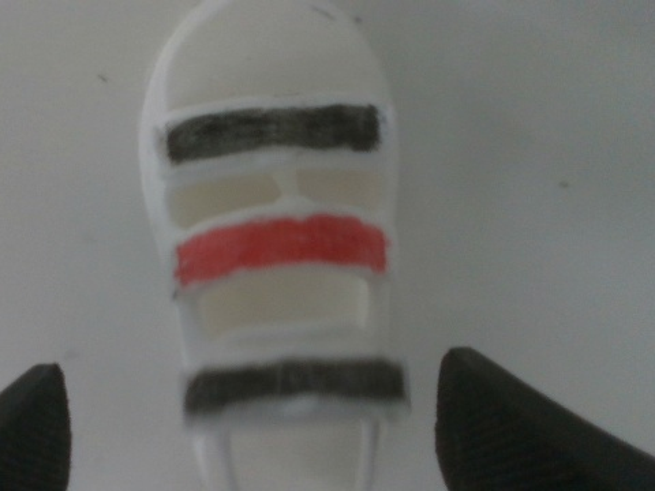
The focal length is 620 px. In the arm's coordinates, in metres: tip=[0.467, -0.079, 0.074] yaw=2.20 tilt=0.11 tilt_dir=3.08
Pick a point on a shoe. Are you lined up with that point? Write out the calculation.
Shoe: at (272, 233)
Where the gripper would land: (257, 390)
Error right in the picture ≈ 0.005 m
Error up in the picture ≈ 0.031 m
Picture right, in the arm's axes = (cos(yaw), sin(yaw)) = (cos(2.20), sin(2.20)) = (-0.589, 0.808)
Picture up, in the arm's axes = (-sin(yaw), cos(yaw)) = (-0.808, -0.589)
Move = error right × picture right + error up × picture up = 0.005 × (-0.589, 0.808) + 0.031 × (-0.808, -0.589) = (-0.028, -0.014) m
New position = tip + move = (0.467, -0.079) + (-0.028, -0.014) = (0.439, -0.093) m
Length of the move = √((-0.028)² + (-0.014)²) = 0.031 m
Lined up (within 0.02 m)? 0.031 ≥ 0.02, so no
